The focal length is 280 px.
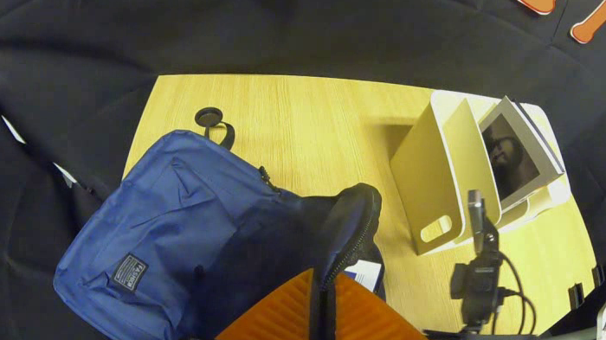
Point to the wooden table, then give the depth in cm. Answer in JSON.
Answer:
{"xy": [299, 119], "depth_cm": 56.5}

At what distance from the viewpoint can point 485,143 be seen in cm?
41.8

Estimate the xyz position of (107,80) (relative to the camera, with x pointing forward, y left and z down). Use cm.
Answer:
(48.1, 44.4, -22.2)

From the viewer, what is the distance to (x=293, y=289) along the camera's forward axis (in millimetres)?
117

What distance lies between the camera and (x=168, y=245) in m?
0.284

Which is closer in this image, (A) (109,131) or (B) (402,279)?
(B) (402,279)

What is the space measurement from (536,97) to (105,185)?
1.442 metres

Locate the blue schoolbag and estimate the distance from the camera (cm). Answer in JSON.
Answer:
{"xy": [170, 232], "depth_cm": 29.0}

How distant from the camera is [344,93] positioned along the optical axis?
0.628 metres

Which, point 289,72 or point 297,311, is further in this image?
point 289,72

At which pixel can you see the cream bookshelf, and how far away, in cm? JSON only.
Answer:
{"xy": [447, 179], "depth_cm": 35.9}

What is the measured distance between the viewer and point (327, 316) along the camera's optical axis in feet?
0.316

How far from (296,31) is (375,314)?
1.729ft

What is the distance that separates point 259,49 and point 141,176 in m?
0.371

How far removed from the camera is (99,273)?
0.234m

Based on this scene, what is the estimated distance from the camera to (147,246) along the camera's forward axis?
0.274 m

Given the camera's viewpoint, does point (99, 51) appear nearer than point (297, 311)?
No

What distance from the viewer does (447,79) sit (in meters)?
0.604

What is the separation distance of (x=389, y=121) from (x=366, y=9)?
0.291 metres

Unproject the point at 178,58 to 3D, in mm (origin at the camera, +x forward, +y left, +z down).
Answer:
(512, 272, -270)
